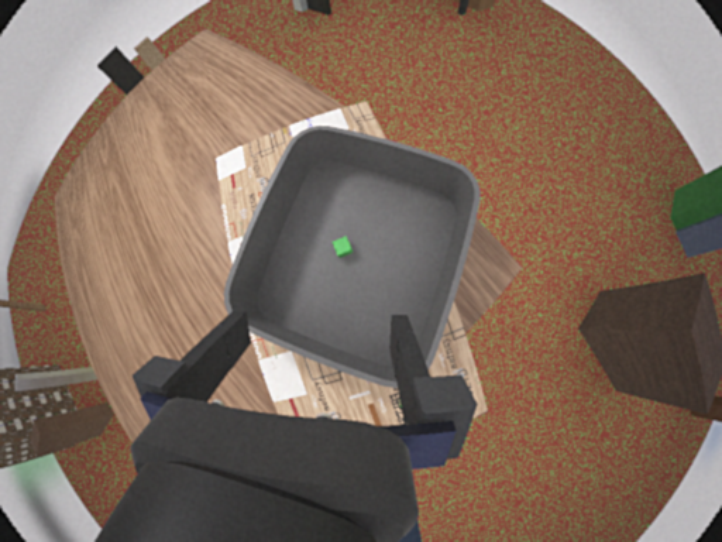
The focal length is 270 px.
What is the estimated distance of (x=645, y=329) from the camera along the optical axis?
25.46 inches

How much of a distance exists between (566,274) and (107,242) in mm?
1857

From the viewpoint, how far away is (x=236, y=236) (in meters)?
0.350

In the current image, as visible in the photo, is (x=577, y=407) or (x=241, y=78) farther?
(x=577, y=407)

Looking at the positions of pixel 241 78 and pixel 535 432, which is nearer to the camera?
pixel 241 78

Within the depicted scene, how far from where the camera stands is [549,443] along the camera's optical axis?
1045 mm

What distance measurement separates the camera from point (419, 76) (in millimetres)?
1431

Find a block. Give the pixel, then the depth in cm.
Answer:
[343, 247], 31.6 cm

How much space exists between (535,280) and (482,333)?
0.412m

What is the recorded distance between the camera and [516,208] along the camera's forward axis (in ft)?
4.140

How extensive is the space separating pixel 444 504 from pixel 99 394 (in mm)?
2554

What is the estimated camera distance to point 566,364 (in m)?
1.115

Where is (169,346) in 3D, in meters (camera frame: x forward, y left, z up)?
(0.334, 0.299, -0.118)

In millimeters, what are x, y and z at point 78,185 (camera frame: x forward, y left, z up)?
(414, 784, 237)

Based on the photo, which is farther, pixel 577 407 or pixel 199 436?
pixel 577 407

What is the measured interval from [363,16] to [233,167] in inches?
95.03

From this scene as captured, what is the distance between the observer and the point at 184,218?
1.196ft

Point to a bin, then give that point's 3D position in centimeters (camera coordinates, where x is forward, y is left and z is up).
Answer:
(384,266), at (32.9, -2.9, 0.6)

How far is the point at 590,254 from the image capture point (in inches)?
47.08
